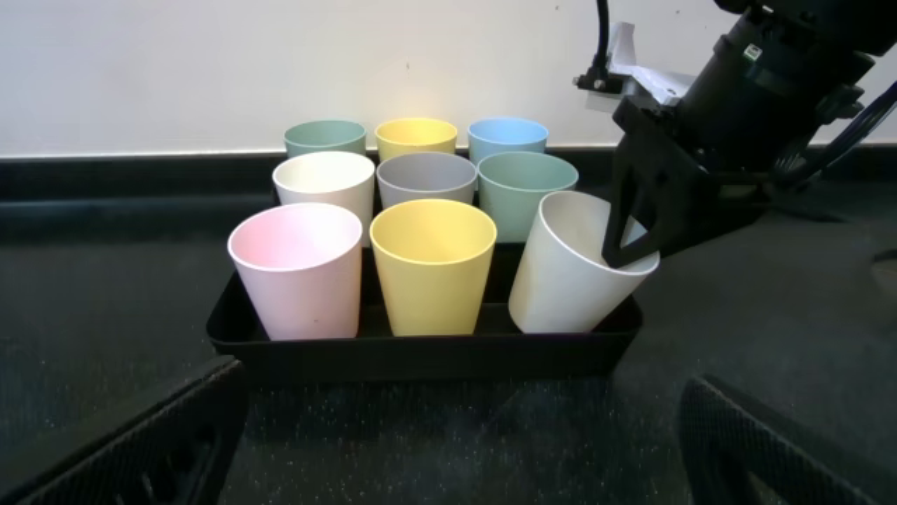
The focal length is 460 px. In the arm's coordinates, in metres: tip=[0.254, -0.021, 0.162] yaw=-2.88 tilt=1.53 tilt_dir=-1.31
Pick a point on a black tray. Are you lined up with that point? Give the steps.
Black tray: at (419, 357)
Where the gripper would land if it went straight down: below the picture
Offset right in the picture ~ -0.020 m
Offset up in the picture ~ 0.145 m
Picture right, in the arm's axes = (cos(yaw), sin(yaw)) = (cos(-2.88), sin(-2.88)) = (-0.966, -0.259)
Picture up, in the arm's axes = (-sin(yaw), cos(yaw)) = (0.259, -0.966)
Move = offset right * picture right + offset up * picture up = -0.020 * (-0.966, -0.259) + 0.145 * (0.259, -0.966) = (0.057, -0.135) m
Goal = tip + move = (0.254, -0.021) + (0.057, -0.135) = (0.311, -0.156) m
Distance to move = sqrt(0.057**2 + (-0.135)**2) = 0.147 m
Lined up (within 0.02 m)? 0.147 >= 0.02, so no
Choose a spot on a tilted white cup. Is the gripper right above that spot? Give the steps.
Tilted white cup: at (575, 274)
Where the gripper would land if it went straight down: below the picture
Offset right in the picture ~ 0.068 m
Offset up in the picture ~ 0.157 m
Picture right, in the arm's axes = (cos(yaw), sin(yaw)) = (cos(-2.88), sin(-2.88)) = (-0.966, -0.259)
Picture up, in the arm's axes = (-sin(yaw), cos(yaw)) = (0.259, -0.966)
Move = offset right * picture right + offset up * picture up = 0.068 * (-0.966, -0.259) + 0.157 * (0.259, -0.966) = (-0.025, -0.169) m
Goal = tip + move = (0.254, -0.021) + (-0.025, -0.169) = (0.229, -0.190) m
Distance to move = sqrt((-0.025)**2 + (-0.169)**2) = 0.171 m
Lined up (within 0.02 m)? 0.171 >= 0.02, so no
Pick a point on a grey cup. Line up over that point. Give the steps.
Grey cup: at (426, 178)
Where the gripper would land if it went straight down: below the picture
Offset right in the picture ~ -0.029 m
Offset up in the picture ~ 0.300 m
Picture right, in the arm's axes = (cos(yaw), sin(yaw)) = (cos(-2.88), sin(-2.88)) = (-0.966, -0.259)
Picture up, in the arm's axes = (-sin(yaw), cos(yaw)) = (0.259, -0.966)
Move = offset right * picture right + offset up * picture up = -0.029 * (-0.966, -0.259) + 0.300 * (0.259, -0.966) = (0.106, -0.282) m
Goal = tip + move = (0.254, -0.021) + (0.106, -0.282) = (0.360, -0.303) m
Distance to move = sqrt(0.106**2 + (-0.282)**2) = 0.301 m
Already lined up (within 0.02 m)? 0.301 >= 0.02, so no
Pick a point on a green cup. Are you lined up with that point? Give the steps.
Green cup: at (529, 178)
Where the gripper would land if it went straight down: below the picture
Offset right in the picture ~ 0.059 m
Offset up in the picture ~ 0.317 m
Picture right, in the arm's axes = (cos(yaw), sin(yaw)) = (cos(-2.88), sin(-2.88)) = (-0.966, -0.259)
Picture up, in the arm's axes = (-sin(yaw), cos(yaw)) = (0.259, -0.966)
Move = offset right * picture right + offset up * picture up = 0.059 * (-0.966, -0.259) + 0.317 * (0.259, -0.966) = (0.025, -0.322) m
Goal = tip + move = (0.254, -0.021) + (0.025, -0.322) = (0.279, -0.343) m
Distance to move = sqrt(0.025**2 + (-0.322)**2) = 0.323 m
Lined up (within 0.02 m)? 0.323 >= 0.02, so no
